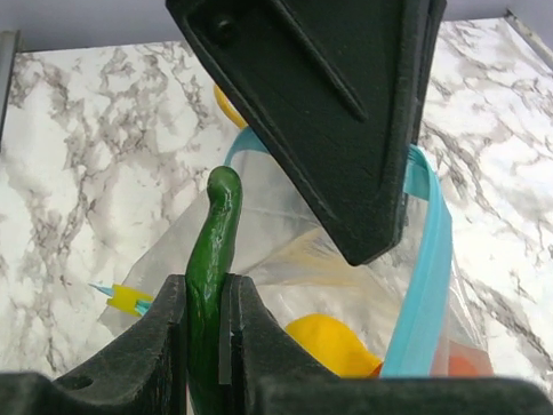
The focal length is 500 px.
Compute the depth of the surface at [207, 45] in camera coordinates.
13.3 centimeters.
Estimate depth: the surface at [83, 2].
64.7 centimeters.
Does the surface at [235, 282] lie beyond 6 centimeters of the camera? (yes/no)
Yes.
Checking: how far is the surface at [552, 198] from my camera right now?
54.1 centimeters.
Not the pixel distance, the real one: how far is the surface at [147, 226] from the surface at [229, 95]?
35.8 centimeters.
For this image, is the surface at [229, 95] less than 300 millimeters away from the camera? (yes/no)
Yes.
